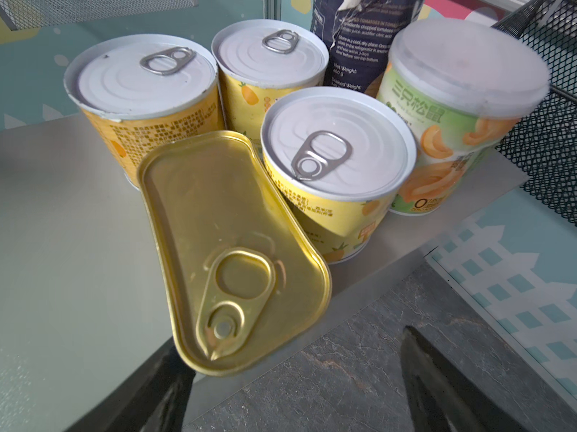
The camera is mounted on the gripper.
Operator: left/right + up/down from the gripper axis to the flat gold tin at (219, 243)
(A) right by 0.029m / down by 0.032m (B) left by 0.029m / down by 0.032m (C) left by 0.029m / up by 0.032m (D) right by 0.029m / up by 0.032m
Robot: C
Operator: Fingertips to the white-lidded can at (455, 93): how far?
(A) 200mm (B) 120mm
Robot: B
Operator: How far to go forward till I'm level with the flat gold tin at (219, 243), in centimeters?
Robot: 1.8cm.
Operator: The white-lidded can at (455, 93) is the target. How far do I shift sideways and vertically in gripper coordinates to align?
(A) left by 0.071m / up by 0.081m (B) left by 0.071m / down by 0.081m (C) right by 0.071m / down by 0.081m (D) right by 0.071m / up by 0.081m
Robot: D
